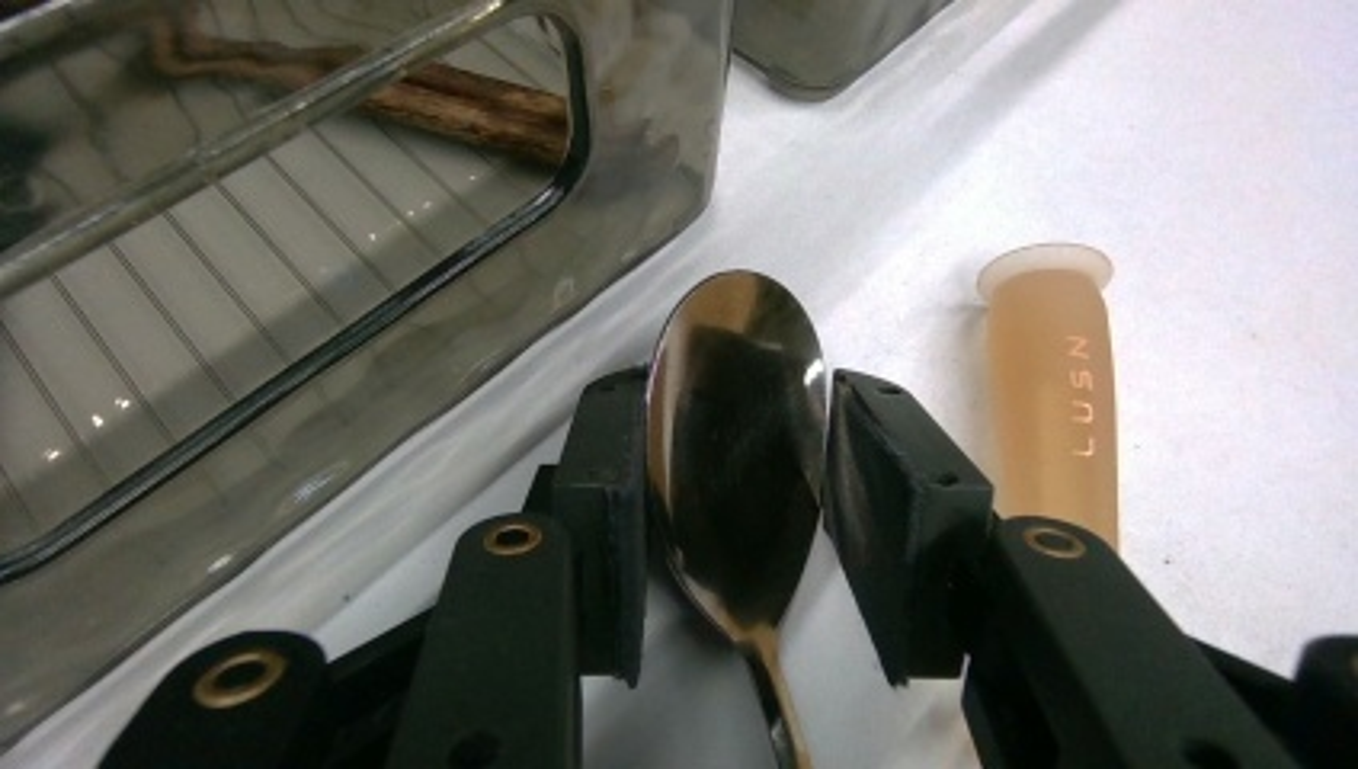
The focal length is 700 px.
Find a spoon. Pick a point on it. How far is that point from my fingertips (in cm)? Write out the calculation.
Where the fingertips would meet: pixel (738, 430), depth: about 11.4 cm
Spoon: pixel (738, 395), depth: about 9.2 cm
Ahead = object depth - fingertip depth = 9.2 - 11.4 = -2.2 cm
Right of the fingertips: about -0.2 cm
Down from the fingertips: about -0.6 cm
Total distance = sqrt(ahead^2 + right^2 + down^2) = sqrt((-2.2)^2 + (-0.2)^2 + (-0.6)^2) = 2.3 cm
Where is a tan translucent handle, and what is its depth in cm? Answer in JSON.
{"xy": [1045, 280], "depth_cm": 11.6}
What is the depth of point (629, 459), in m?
0.08
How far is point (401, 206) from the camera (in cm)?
13.3
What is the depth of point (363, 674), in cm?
6.0
